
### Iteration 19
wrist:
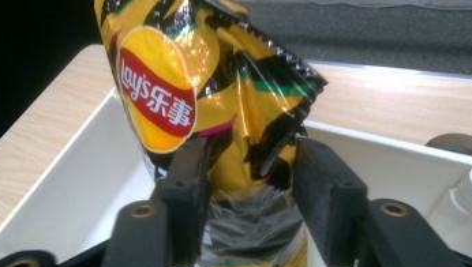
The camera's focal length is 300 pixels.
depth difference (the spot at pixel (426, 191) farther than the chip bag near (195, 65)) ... 8.2 cm
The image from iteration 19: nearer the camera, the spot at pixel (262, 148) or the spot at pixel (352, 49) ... the spot at pixel (262, 148)

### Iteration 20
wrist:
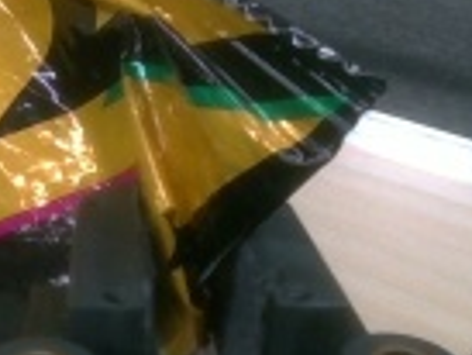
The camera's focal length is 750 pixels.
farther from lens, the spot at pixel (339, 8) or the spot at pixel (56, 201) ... the spot at pixel (339, 8)
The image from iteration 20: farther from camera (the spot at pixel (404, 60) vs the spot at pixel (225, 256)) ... the spot at pixel (404, 60)
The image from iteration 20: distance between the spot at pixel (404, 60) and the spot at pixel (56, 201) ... 126.1 cm
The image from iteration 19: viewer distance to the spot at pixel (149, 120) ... 12.2 cm
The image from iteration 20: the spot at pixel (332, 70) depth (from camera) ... 9.2 cm
